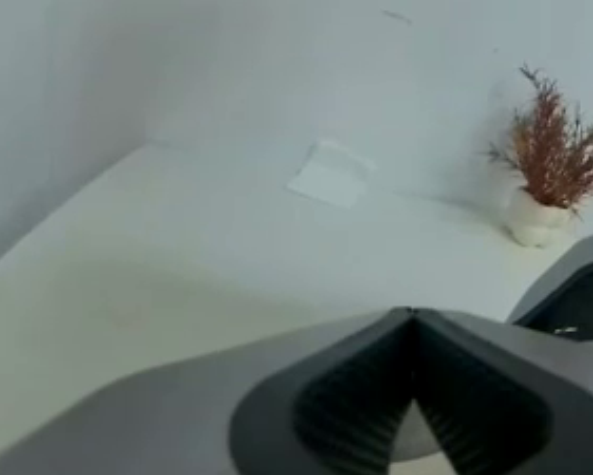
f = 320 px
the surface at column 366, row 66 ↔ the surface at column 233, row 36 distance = 0.199 m
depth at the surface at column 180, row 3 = 0.396 m
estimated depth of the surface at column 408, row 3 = 0.351 m
